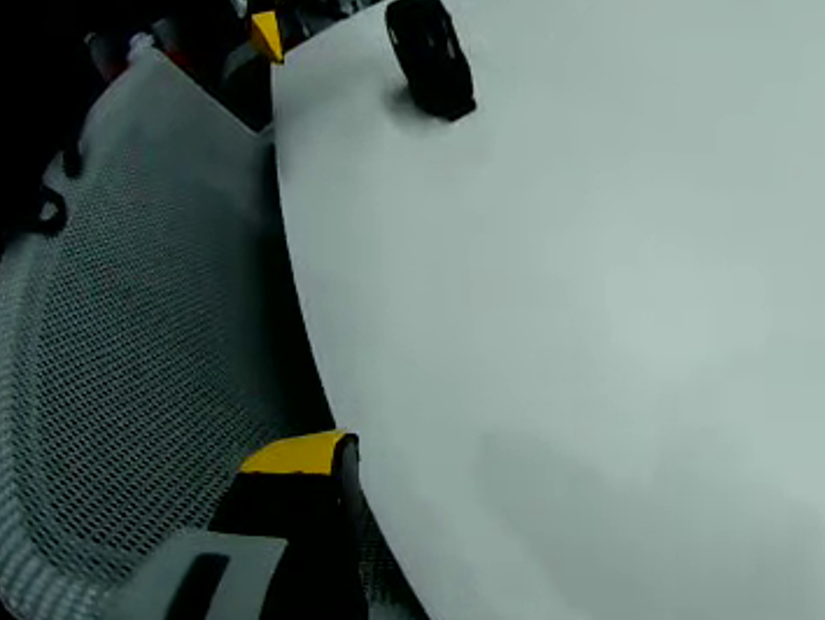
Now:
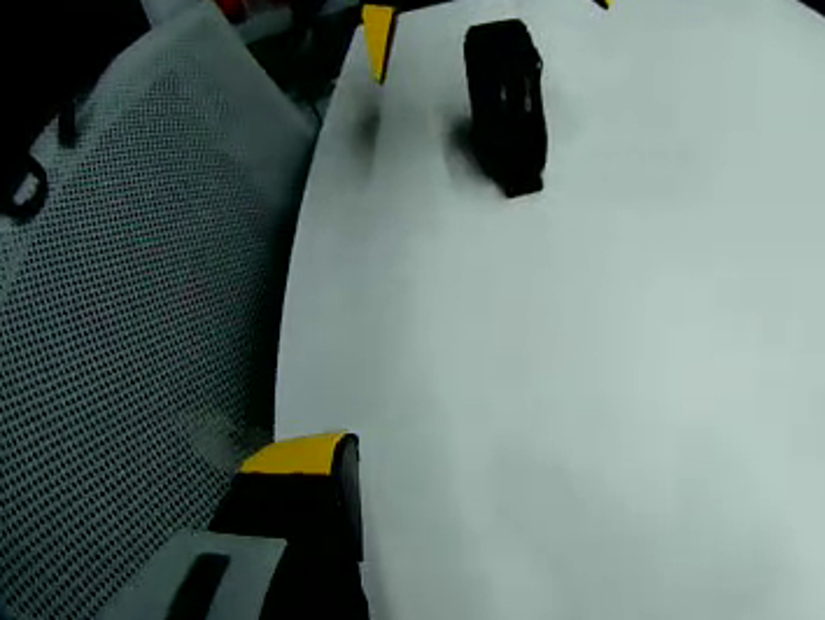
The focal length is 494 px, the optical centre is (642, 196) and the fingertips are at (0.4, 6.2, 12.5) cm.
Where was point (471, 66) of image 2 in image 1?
[395, 29]
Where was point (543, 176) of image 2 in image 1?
[475, 97]
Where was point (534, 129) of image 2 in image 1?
[458, 67]
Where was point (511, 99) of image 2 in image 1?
[436, 43]
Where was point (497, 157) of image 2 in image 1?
[433, 91]
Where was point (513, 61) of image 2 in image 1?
[431, 13]
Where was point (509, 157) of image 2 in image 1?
[443, 87]
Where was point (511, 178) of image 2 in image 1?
[447, 110]
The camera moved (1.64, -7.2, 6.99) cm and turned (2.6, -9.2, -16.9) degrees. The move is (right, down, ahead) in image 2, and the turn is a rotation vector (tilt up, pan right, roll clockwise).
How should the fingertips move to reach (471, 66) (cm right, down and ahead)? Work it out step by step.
Same point in image 1: (395, 29)
Lens distortion: too large to triangulate
Depth by eye ~ 30.2 cm
Right of the camera ~ -11.2 cm
Down from the camera ~ -8.5 cm
From the fingertips = (right, down, depth) - fingertips = (-11.2, -8.5, 30.2) - (0.4, 6.2, 12.5) = (-11.6, -14.7, 17.7) cm
Would closing now pinch that exact spot? no
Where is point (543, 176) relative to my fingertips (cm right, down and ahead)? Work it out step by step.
Same point in image 1: (475, 97)
Lens distortion: too large to triangulate
Depth by eye ~ 31.1 cm
Right of the camera = (x - centre x) * depth / focal length = (543 - 642) * 31.1 / 494 = -6.2 cm
Down from the camera = (y - centre y) * depth / focal length = (176 - 196) * 31.1 / 494 = -1.3 cm
From the fingertips = (right, down, depth) - fingertips = (-6.2, -1.3, 31.1) - (0.4, 6.2, 12.5) = (-6.6, -7.5, 18.6) cm
Would closing now pinch that exact spot? no
